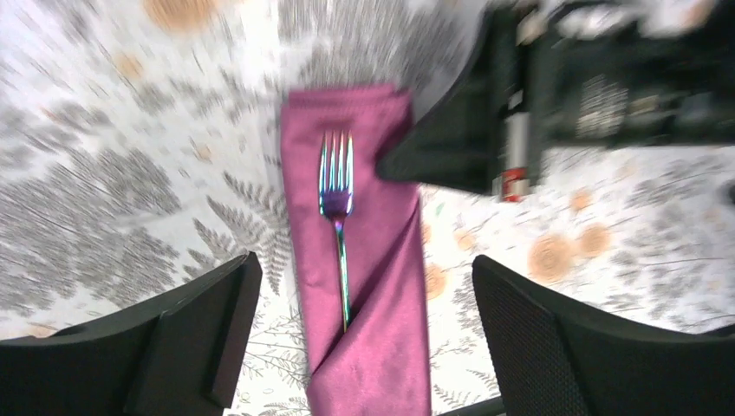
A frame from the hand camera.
**depth from camera for the spot at pixel 35,195**
Its depth is about 0.228 meters.

**Estimate the camera's range to the spot at pixel 488,141.**
Somewhere near 0.213 meters.

**Checking: how far is the spot at pixel 377,113 from my camera right now?**
Close to 0.236 meters.

**Estimate how far from the lens the spot at pixel 171,321 is.**
0.084 meters, roughly.

**Need to know if the spot at pixel 178,70 is further from the camera than the spot at pixel 618,105. Reply YES or NO.**
YES

